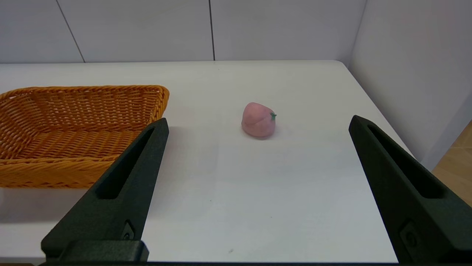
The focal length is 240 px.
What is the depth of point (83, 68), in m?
0.650
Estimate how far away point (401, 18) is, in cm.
43.3
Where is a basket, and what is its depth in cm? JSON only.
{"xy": [73, 129], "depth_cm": 41.8}
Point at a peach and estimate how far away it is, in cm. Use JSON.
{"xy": [258, 119], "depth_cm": 37.4}
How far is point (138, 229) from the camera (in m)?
0.085
